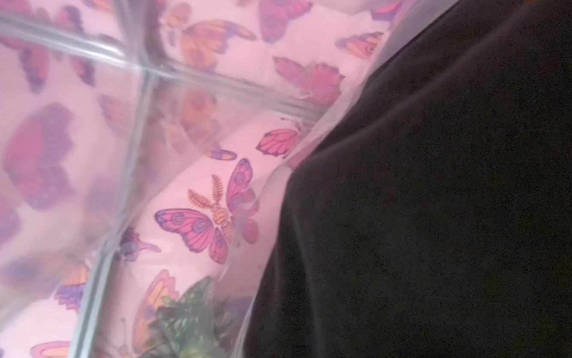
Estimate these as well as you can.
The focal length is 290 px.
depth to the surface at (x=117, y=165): 59 centimetres
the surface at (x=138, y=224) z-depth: 59 centimetres
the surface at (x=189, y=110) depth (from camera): 64 centimetres
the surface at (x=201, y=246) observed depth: 61 centimetres
